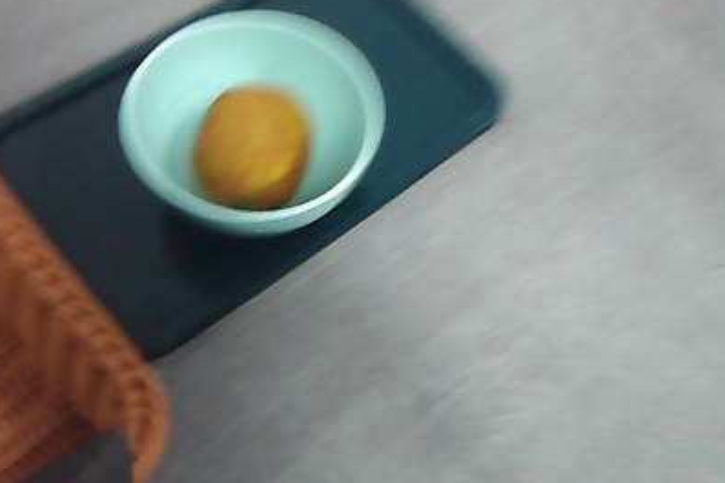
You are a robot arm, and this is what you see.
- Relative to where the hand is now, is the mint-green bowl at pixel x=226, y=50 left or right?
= left
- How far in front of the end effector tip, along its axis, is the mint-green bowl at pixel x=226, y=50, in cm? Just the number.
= 35
